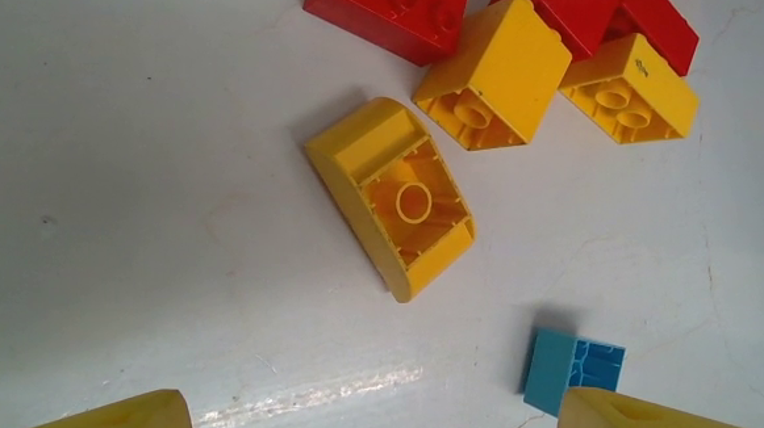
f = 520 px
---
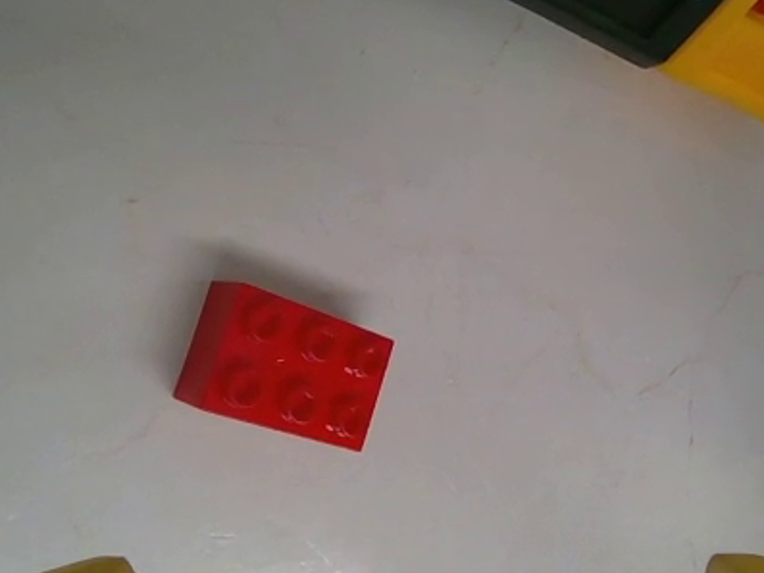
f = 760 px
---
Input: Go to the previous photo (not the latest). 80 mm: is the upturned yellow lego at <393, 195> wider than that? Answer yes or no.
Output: No.
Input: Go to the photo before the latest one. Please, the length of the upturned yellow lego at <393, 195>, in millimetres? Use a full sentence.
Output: Taking its longest dimension, the upturned yellow lego at <393, 195> measures about 59 mm.
